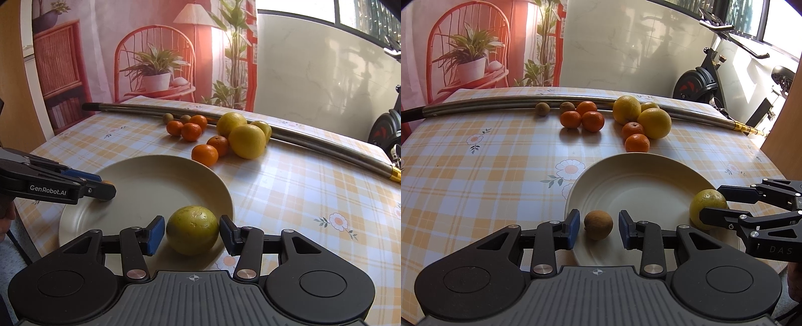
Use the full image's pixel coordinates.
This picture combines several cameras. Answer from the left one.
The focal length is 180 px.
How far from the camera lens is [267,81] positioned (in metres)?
1.172

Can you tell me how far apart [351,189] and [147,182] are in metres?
0.326

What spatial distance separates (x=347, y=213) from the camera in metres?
0.188

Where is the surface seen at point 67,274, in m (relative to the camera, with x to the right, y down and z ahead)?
(-0.044, 0.035, 0.049)

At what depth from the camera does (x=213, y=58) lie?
872 mm

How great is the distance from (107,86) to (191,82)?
1.426 feet

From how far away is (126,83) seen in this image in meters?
0.731

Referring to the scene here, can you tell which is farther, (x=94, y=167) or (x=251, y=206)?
(x=94, y=167)

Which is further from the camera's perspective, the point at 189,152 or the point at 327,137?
the point at 327,137

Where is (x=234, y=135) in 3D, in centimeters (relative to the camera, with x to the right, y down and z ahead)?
(6.7, -6.3, 28.8)

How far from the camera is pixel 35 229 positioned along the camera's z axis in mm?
189

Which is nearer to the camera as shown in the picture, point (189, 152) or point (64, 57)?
point (189, 152)

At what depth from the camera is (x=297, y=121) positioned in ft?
4.040

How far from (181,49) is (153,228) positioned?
3.002 feet

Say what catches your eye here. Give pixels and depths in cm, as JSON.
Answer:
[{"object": "yellow-green citrus", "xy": [192, 230], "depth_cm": 12.8}]

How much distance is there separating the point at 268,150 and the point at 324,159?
117 millimetres

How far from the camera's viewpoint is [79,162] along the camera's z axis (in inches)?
12.50

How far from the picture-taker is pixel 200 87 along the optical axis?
93.9cm
